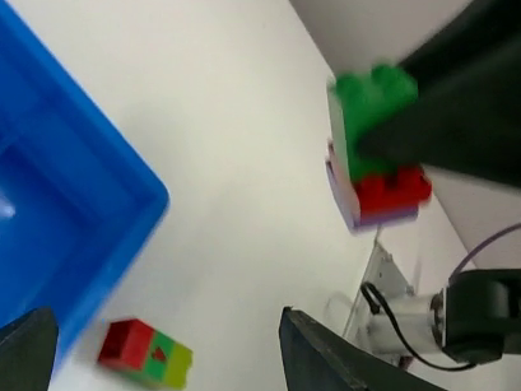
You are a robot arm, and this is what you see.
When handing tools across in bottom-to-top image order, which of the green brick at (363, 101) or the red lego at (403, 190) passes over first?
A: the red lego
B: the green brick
A
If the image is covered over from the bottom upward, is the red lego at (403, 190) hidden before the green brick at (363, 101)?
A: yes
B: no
A
